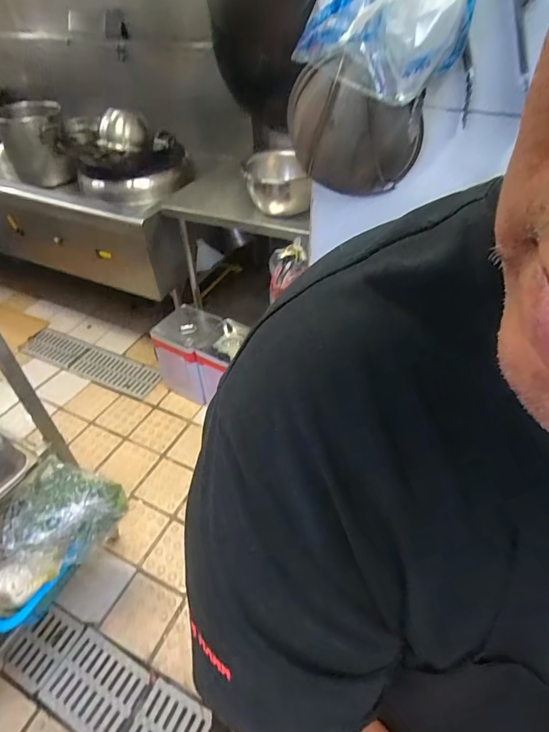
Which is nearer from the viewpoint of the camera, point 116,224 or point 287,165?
point 287,165

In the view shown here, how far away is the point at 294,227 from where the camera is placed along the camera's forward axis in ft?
4.854

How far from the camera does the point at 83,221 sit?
1.663 metres

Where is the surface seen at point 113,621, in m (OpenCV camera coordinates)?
(-0.489, 0.777, 1.271)

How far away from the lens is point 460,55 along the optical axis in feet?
2.031

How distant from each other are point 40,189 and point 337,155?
4.952 feet

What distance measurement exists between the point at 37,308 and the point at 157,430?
1.198m

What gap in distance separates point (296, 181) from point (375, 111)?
75.3 centimetres

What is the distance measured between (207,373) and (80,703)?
1.181m

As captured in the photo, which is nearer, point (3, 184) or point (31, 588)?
point (31, 588)

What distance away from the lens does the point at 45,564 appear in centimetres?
106.1

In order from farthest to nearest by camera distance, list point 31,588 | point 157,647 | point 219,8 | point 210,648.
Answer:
point 219,8 → point 157,647 → point 31,588 → point 210,648

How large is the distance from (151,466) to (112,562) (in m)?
0.382

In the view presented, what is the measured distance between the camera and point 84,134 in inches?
85.10

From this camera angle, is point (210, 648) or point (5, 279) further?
point (5, 279)

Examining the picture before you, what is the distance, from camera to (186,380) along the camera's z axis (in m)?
1.871

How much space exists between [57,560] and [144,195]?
1421 millimetres

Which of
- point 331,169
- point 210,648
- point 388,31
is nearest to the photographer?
point 210,648

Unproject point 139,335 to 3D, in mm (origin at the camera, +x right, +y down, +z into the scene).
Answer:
(-741, -166, 2288)

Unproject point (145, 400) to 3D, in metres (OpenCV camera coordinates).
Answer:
(-0.596, 0.158, 1.920)

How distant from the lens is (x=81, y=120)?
2117 mm

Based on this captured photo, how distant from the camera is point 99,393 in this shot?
1946 mm

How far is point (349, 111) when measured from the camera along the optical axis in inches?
27.13
